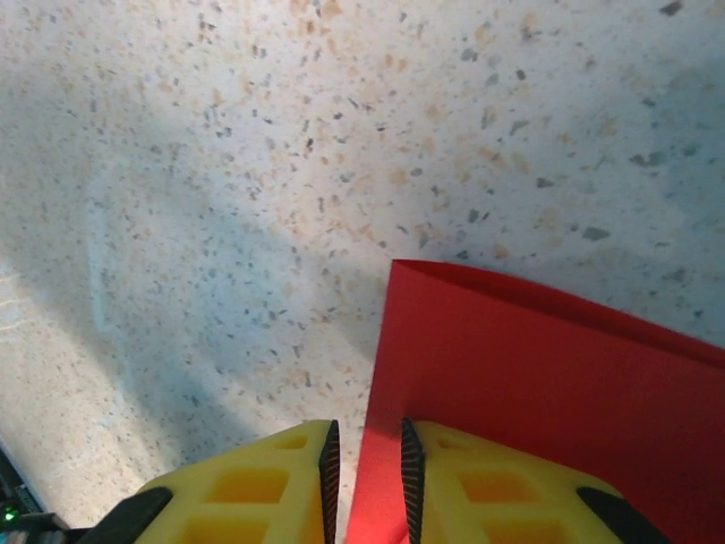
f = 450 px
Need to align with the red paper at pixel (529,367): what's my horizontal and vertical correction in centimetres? Right by 2.5 centimetres, up by 2.8 centimetres
